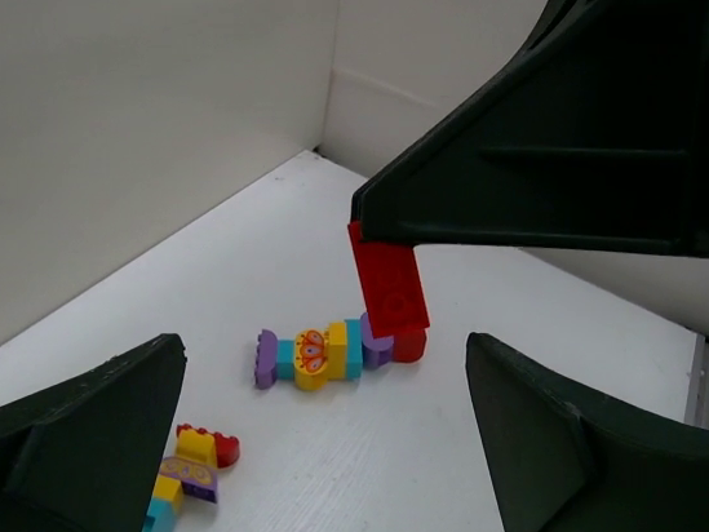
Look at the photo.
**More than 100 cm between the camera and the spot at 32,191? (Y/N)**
N

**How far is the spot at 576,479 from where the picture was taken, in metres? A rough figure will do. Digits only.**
0.08

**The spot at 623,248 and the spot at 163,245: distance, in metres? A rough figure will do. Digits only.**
0.67

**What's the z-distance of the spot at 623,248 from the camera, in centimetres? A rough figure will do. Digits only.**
13

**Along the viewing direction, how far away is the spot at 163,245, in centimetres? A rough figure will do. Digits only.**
70

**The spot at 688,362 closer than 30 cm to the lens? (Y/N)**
N

